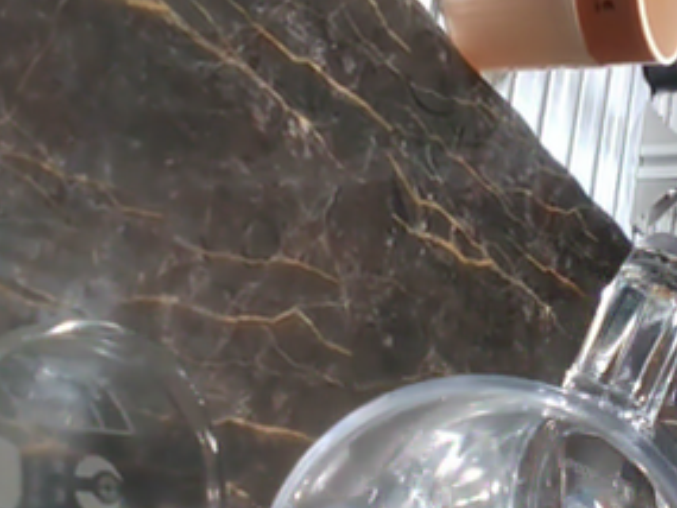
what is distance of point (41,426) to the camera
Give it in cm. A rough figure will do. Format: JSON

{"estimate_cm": 34}

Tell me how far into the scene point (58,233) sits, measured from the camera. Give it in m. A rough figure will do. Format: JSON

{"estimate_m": 0.35}

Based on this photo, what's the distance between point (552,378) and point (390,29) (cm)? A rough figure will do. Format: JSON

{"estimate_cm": 26}

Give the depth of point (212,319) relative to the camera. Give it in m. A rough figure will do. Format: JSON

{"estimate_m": 0.40}

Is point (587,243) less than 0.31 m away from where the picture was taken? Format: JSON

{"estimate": false}

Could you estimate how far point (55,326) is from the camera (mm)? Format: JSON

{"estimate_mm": 343}

